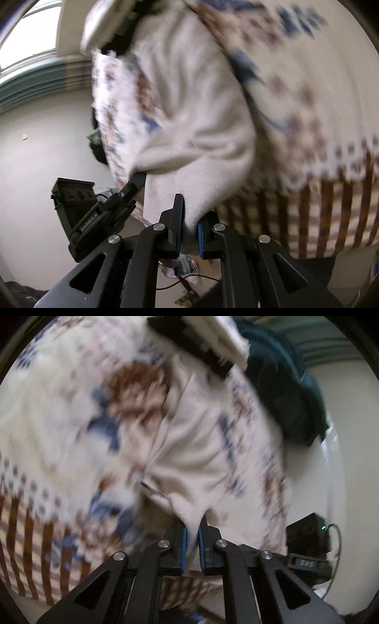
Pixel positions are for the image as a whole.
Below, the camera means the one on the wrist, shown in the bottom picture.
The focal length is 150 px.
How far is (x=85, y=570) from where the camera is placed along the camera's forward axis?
13.0 cm

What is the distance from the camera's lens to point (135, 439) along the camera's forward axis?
0.681 feet

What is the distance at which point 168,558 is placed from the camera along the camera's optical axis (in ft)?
0.221

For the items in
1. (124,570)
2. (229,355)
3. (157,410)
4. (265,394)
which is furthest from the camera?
(265,394)

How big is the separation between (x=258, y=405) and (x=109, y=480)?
70.2 cm

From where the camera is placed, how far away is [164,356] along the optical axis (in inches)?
9.95

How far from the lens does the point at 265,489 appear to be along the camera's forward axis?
0.527 m

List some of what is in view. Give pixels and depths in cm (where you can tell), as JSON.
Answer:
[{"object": "cream fleece garment", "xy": [194, 448]}, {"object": "dark teal cloth", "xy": [284, 393], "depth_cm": 52.7}, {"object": "patterned blanket", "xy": [59, 429]}]

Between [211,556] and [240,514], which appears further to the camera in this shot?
[240,514]

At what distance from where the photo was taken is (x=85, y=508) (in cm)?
15.0

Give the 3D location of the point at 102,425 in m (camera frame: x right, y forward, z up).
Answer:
(-0.126, 0.172, 0.073)

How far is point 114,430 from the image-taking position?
0.185 metres

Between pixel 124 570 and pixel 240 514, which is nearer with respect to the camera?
pixel 124 570

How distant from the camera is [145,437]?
0.220m

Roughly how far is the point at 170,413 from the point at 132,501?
0.165 metres

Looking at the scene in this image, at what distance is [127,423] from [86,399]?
0.262ft

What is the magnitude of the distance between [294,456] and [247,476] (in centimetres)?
65.6

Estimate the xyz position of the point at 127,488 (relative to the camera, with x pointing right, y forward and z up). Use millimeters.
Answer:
(-89, 194, -18)
